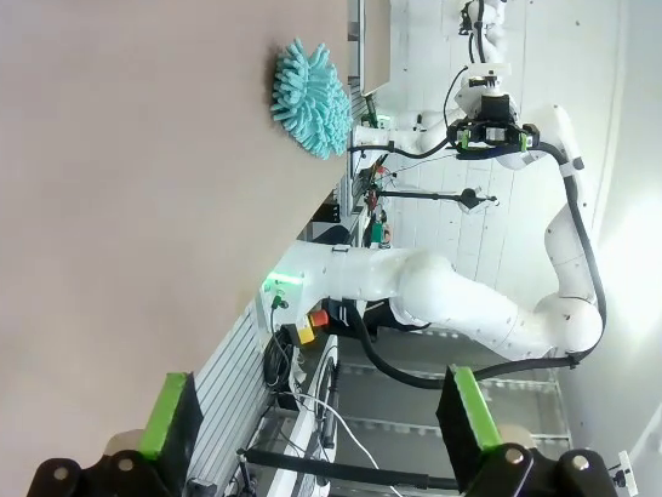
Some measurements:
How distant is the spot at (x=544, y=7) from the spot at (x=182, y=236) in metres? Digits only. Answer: 2.681
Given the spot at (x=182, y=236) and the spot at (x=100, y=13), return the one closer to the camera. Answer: spot at (x=100, y=13)
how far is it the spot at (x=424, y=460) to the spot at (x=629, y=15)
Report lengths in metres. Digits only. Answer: 3.109
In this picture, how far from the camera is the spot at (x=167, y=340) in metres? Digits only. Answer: 0.325
